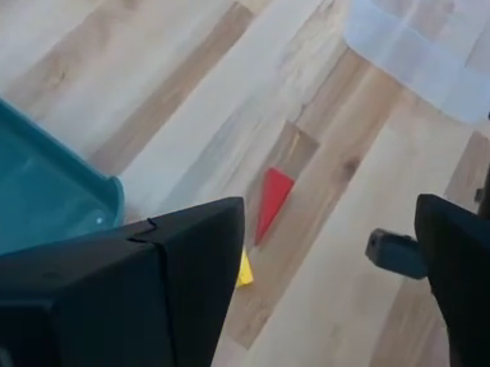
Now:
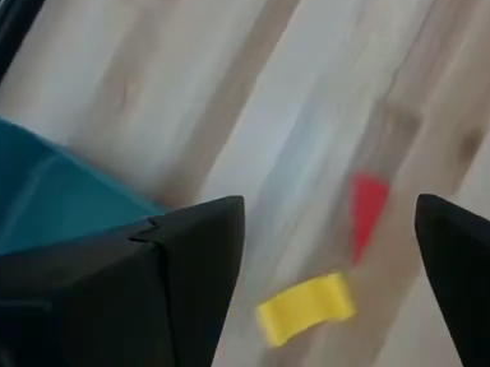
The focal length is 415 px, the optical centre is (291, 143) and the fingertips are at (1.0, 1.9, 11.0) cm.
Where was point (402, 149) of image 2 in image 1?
[303, 162]
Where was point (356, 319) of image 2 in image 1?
[252, 288]
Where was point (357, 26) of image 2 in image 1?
[280, 67]
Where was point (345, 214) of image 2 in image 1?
[254, 202]
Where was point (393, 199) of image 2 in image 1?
[293, 196]
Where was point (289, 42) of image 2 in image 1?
[223, 69]
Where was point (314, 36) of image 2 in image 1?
[246, 67]
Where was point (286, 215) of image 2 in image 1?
[203, 198]
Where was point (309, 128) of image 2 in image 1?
[233, 132]
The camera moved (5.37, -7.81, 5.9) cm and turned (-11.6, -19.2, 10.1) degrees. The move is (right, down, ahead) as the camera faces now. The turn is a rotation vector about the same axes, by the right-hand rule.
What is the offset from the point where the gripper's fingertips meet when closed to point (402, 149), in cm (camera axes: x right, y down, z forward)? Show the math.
Match in image 1: (303, 162)
Lens distortion: small
With the camera's turn undone = (303, 162) rotated by (11.6, 19.2, -10.1) degrees = (446, 60)
Parallax in y = 60 - 149 = -89 px
Pixels from centre = 60 - 143 = -83 px
Depth = (focal length * move down - pixels from centre * move ahead) / parallax = (415 * (-7.81) - (-83) * 5.9) / (-89) = (-3241.15 - (-489.7)) / (-89) = -2751.45 / (-89) = 30.9 cm
Right of the camera = (x - centre x) * depth / focal length = (402 - 291) * 30.9 / 415 = 8.3 cm
Down from the camera = (y - centre y) * depth / focal length = (149 - 143) * 30.9 / 415 = 0.4 cm
Offset = (right, down, depth) - fingertips = (8.3, 0.4, 30.9) - (1.0, 1.9, 11.0) = (7.3, -1.5, 19.9) cm
Would the fingertips close on that exact spot? no
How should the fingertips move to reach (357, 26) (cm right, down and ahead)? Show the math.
Match in image 1: (280, 67)
Lens distortion: small
With the camera's turn undone = (280, 67) rotated by (11.6, 19.2, -10.1) degrees = (404, -40)
Parallax in y = -40 - 26 = -66 px
Pixels from centre = -40 - 143 = -183 px
Depth = (focal length * move down - pixels from centre * move ahead) / parallax = (415 * (-7.81) - (-183) * 5.9) / (-66) = (-3241.15 - (-1079.7)) / (-66) = -2161.45 / (-66) = 32.7 cm
Right of the camera = (x - centre x) * depth / focal length = (357 - 291) * 32.7 / 415 = 5.2 cm
Down from the camera = (y - centre y) * depth / focal length = (26 - 143) * 32.7 / 415 = -9.2 cm
Offset = (right, down, depth) - fingertips = (5.2, -9.2, 32.7) - (1.0, 1.9, 11.0) = (4.2, -11.1, 21.7) cm
Would the fingertips close on that exact spot? no
